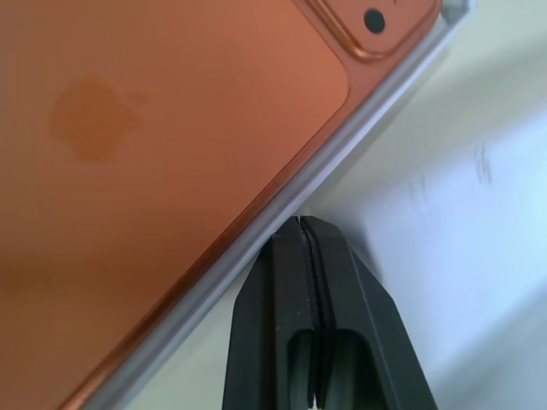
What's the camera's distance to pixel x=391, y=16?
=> Around 9.7 centimetres
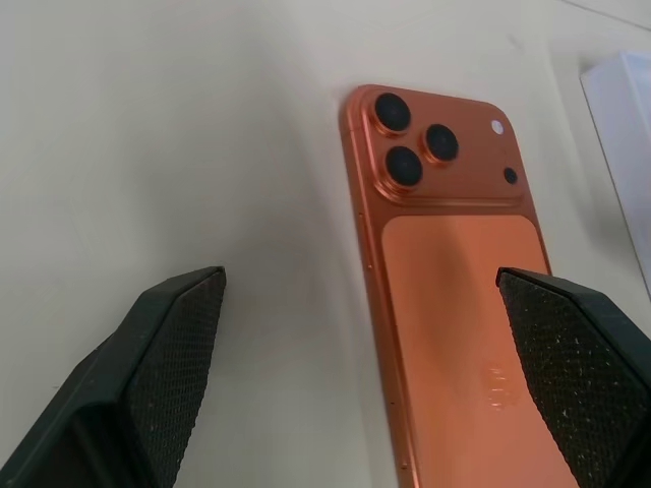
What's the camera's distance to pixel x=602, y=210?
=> Around 20.1 centimetres
